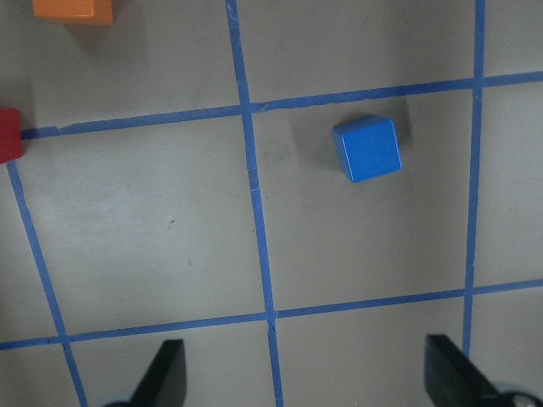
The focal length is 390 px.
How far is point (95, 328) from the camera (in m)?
0.464
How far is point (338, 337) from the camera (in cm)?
48.1
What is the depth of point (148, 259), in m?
0.441
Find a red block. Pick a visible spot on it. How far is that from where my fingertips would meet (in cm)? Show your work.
Where the fingertips would meet: at (302, 345), depth ≈ 16.0 cm
Red block: at (10, 125), depth ≈ 37.8 cm
Forward = object depth − fingertip depth = 37.8 − 16.0 = 21.8 cm
Right of the fingertips ≈ -26.5 cm
Down from the fingertips ≈ -13.3 cm
Total distance = √(forward² + right² + down²) = √(21.8² + (-26.5)² + (-13.3)²) = 36.8 cm
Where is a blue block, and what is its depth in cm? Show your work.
Location: (366, 143)
Opposite edges: (337, 156), (396, 140)
Span in the image = √((396 − 337)² + (156 − 140)²) = 61 px
Physical span ≈ 5.8 cm
Depth = focal length × physical span / span in the image = 390 × 5.8 / 61 = 37.1 cm
